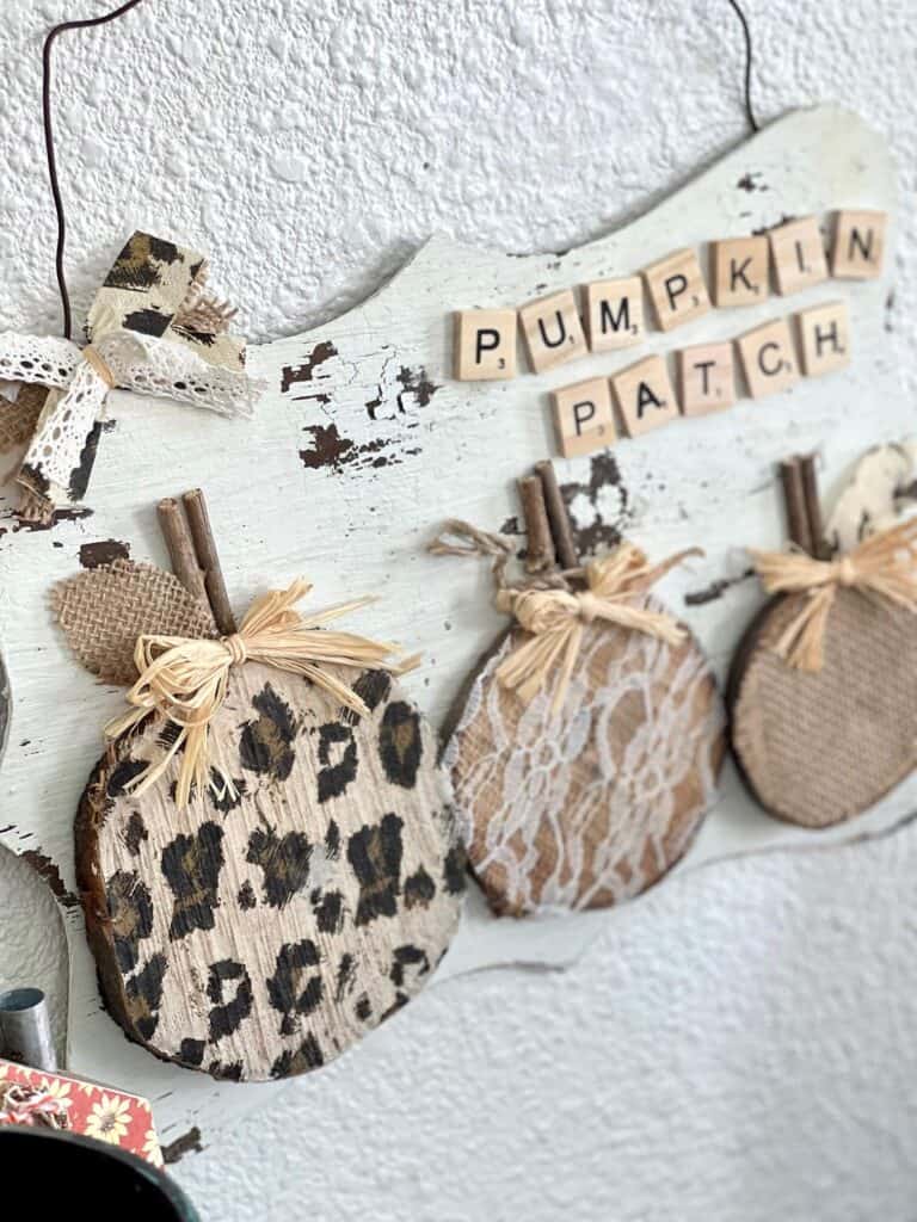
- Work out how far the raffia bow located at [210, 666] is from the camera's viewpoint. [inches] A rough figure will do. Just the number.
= 19
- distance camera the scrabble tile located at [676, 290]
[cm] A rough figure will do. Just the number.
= 54
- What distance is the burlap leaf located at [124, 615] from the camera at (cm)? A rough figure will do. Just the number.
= 47
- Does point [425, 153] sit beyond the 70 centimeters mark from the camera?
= Nope
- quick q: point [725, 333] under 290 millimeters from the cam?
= Nope
